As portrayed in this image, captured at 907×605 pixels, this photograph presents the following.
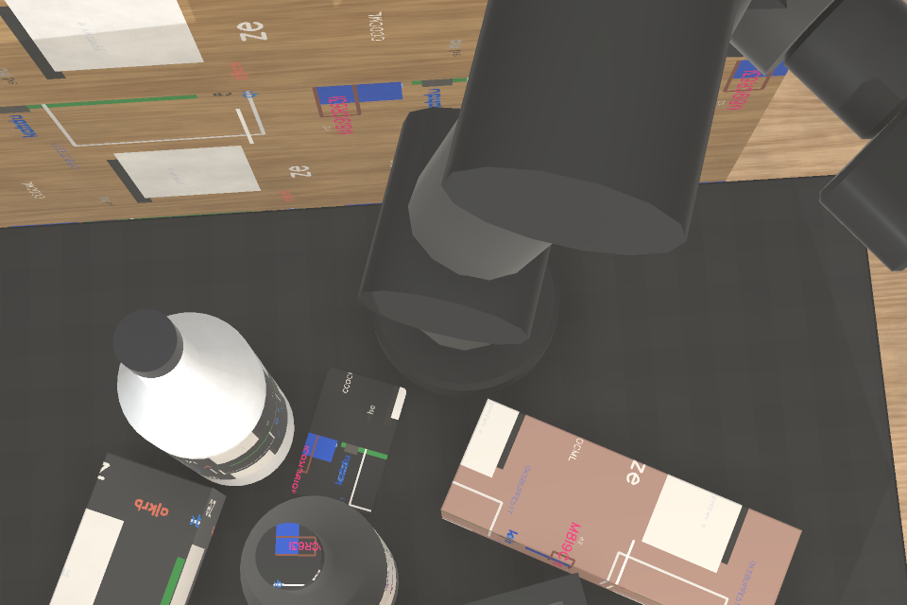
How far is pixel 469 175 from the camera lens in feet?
1.868

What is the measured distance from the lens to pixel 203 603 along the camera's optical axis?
3.273 feet

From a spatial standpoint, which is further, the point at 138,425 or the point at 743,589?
the point at 743,589

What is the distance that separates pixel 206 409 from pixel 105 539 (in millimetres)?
187

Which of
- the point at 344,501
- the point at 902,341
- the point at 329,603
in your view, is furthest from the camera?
the point at 902,341

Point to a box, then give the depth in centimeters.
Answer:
[613, 517], 93.7 centimeters

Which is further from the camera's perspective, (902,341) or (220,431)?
(902,341)

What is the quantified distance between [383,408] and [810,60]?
44.2 cm

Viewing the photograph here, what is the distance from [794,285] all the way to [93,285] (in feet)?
1.538

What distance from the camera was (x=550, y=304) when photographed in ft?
3.289

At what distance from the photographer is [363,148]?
1416mm

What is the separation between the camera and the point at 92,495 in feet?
3.133

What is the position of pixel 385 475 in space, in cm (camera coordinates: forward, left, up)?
(101.5, 4.4, -11.2)

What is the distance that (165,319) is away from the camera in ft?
2.395

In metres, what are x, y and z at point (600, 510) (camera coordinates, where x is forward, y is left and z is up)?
(0.938, -0.089, -0.126)

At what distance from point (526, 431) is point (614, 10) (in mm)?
433

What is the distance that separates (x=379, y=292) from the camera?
0.809m

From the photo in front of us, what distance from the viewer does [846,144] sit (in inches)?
71.77
